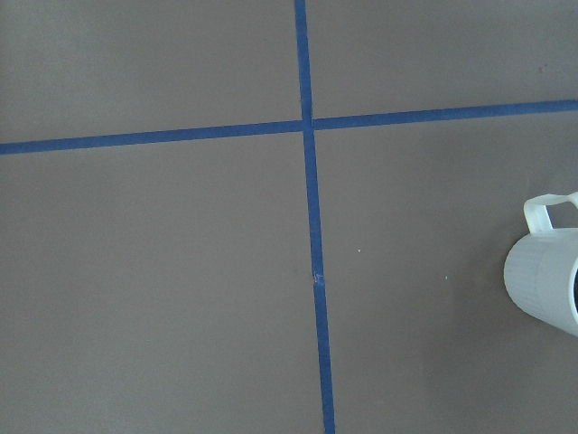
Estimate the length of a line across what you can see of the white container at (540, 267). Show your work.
Actual size ≈ 10.5 cm
Edge pixels: (540, 196), (540, 319)
Size in pixels = 319 - 196 = 123 px
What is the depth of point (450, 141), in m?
0.37
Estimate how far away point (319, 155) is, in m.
0.37
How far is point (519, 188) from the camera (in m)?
0.37
